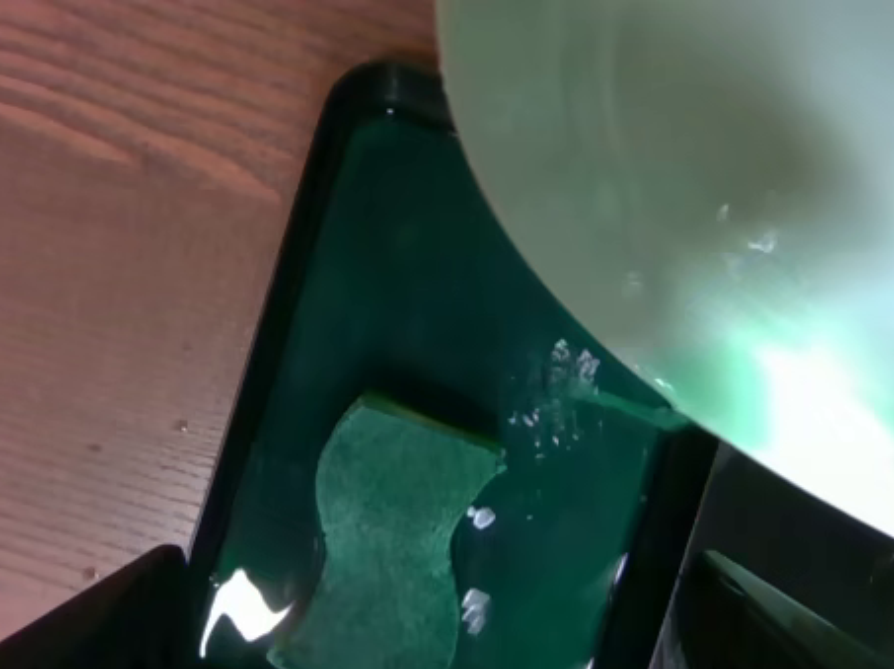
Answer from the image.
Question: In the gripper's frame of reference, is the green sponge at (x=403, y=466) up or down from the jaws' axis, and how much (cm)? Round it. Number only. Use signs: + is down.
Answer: 8

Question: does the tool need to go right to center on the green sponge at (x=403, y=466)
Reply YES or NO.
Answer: NO

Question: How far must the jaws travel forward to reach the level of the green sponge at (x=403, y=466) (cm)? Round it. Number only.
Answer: 14

